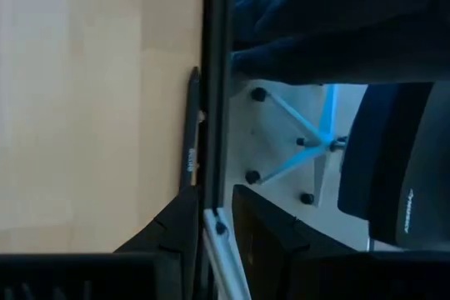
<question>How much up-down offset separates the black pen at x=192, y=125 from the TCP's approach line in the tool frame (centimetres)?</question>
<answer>Up by 0.2 cm.</answer>
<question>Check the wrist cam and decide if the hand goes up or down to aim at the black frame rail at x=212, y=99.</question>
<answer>Up.</answer>
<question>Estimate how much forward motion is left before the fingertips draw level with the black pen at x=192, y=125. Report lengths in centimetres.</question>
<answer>11.5 cm.</answer>
